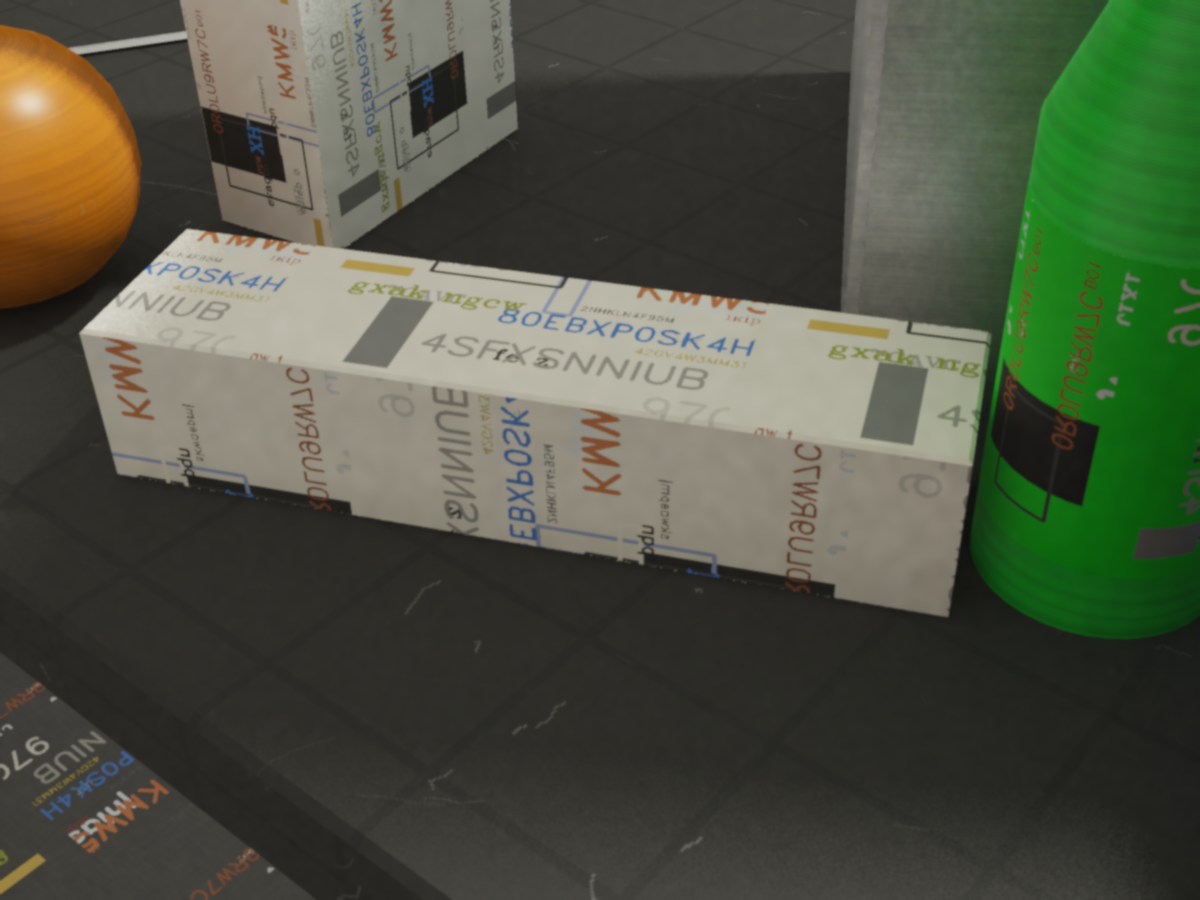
Could you tell me how far apart the spot at pixel column 331, row 338 and the box near column 552, row 412 really are, in centimeters? Digits only.
Answer: 5.0
How far does the box near column 552, row 412 lie from the point of view of this shot, in centimeters? Digits only.
Answer: 28.2
Would you say the spot at pixel column 413, row 313 sits under 20 centimetres away from the camera? Reply YES or NO.
Answer: NO.
If I'm looking through this camera, how far away is the spot at pixel column 331, row 338, in centimeters? Digits only.
Answer: 29.9
Compare the depth of the spot at pixel column 223, row 334 and the spot at pixel column 493, row 260; which is closer to the camera?
Answer: spot at pixel column 223, row 334
is the camera less than 50 centimetres away from the spot at pixel column 303, row 723
Reply YES or NO.
Answer: YES.
Can you tell how far the spot at pixel column 273, row 151 is from the camera, in centimeters? Digits only.
Answer: 39.3
